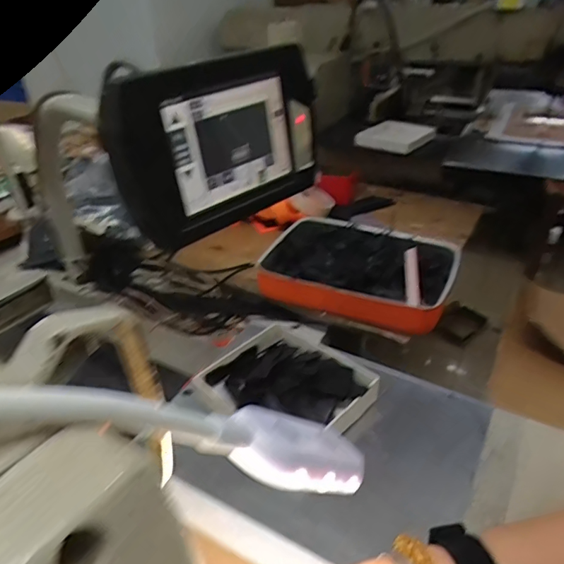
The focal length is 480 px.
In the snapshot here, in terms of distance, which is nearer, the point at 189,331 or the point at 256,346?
the point at 256,346

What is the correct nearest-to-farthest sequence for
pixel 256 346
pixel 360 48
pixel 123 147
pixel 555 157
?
pixel 123 147 < pixel 256 346 < pixel 555 157 < pixel 360 48

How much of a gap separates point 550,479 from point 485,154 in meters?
0.780

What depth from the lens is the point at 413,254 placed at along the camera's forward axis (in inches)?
28.46

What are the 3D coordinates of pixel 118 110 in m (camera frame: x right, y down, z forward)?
(-0.107, -0.112, 0.317)

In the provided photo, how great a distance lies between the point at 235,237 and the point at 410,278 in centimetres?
31.6

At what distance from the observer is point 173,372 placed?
51.5 cm

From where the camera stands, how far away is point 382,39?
3.724 feet

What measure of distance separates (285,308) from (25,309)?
34.1 cm

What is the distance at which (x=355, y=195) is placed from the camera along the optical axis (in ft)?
3.357

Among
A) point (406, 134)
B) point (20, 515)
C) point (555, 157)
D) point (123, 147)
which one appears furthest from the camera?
point (406, 134)

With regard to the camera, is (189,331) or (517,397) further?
(517,397)

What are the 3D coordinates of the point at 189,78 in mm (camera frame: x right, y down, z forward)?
(-65, -143, 340)

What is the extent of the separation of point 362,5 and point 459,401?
1.035 meters

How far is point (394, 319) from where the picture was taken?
63.0 cm

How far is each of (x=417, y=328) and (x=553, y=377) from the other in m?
0.306

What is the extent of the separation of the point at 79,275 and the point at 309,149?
53.6 centimetres

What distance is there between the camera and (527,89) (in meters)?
1.249

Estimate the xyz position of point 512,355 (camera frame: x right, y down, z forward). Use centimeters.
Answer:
(36.6, 11.6, 76.8)

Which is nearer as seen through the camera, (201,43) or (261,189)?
(261,189)

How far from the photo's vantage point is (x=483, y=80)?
45.25 inches

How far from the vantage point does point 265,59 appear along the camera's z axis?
382mm

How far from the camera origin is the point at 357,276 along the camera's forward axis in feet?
2.266
